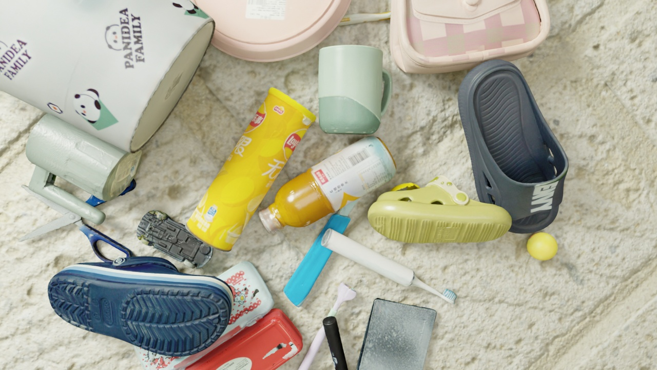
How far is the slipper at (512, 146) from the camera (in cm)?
61.0
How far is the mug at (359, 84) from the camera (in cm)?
62.1
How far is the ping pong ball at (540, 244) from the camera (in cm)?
67.5
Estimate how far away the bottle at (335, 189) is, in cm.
62.8
